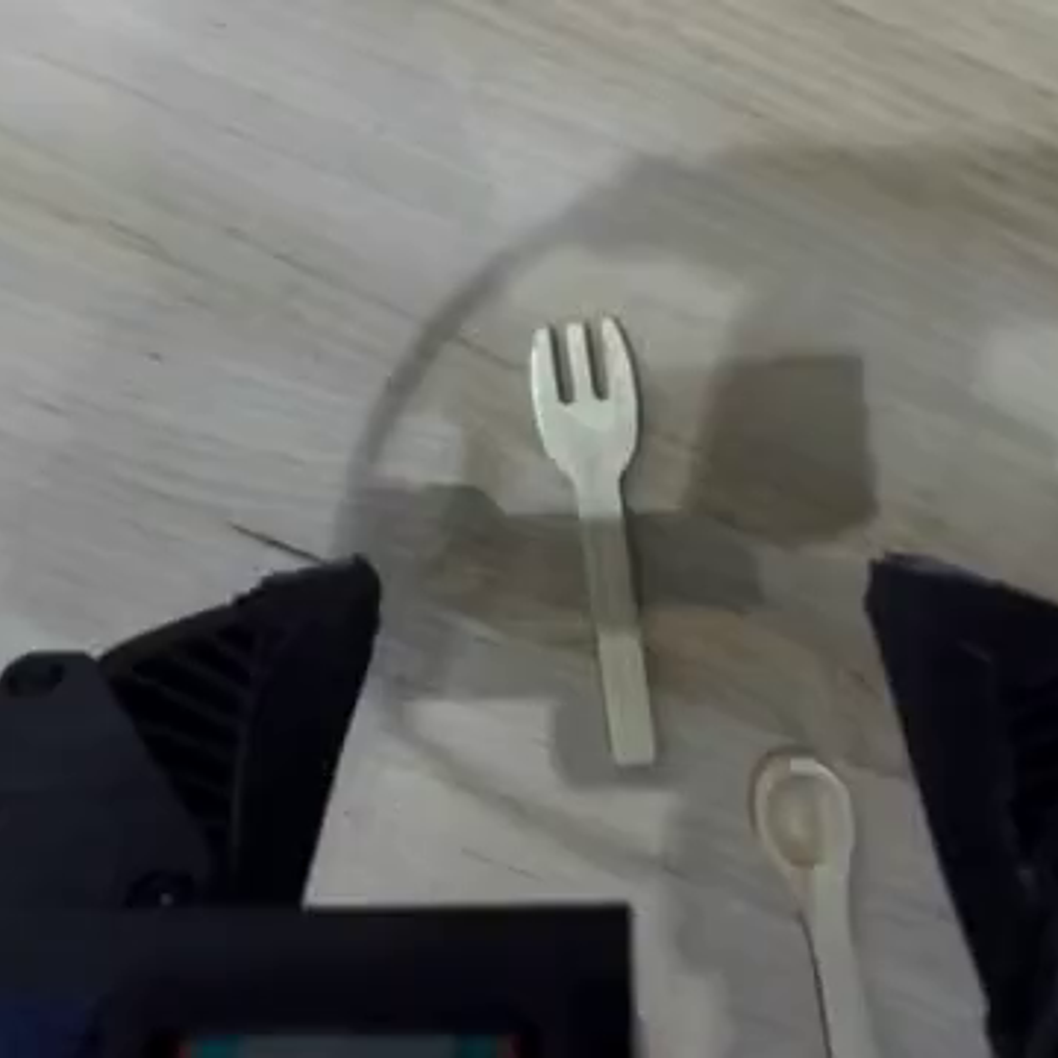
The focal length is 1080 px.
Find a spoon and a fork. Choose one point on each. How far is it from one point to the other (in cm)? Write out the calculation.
Spoon: at (800, 797), depth ≈ 27.8 cm
Fork: at (586, 415), depth ≈ 26.4 cm
Offset in the image plane ≈ 11.2 cm
Depth offset = 27.8 - 26.4 = 1.4 cm
Total distance = √(offset in the image plane² + depth offset²) = √(11.2² + 1.4²) = 11.3 cm
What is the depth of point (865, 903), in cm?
28.4
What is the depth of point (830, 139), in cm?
25.3
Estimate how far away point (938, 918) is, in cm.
28.4
